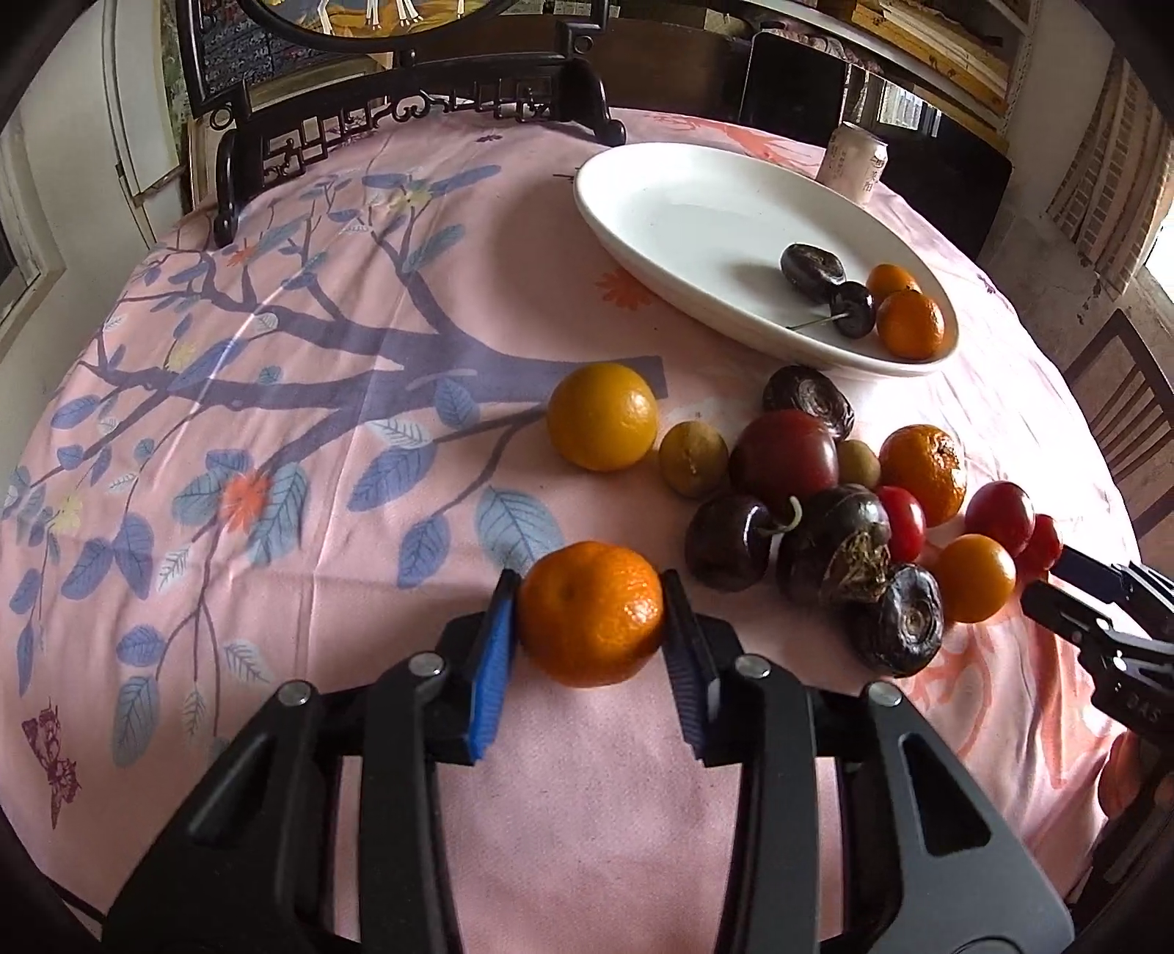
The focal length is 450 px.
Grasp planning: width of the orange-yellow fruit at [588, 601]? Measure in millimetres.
about 35mm

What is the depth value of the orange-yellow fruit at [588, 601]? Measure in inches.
about 3.9in

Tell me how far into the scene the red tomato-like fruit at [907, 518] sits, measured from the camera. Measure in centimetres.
about 13.1cm

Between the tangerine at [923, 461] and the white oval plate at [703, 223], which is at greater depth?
the white oval plate

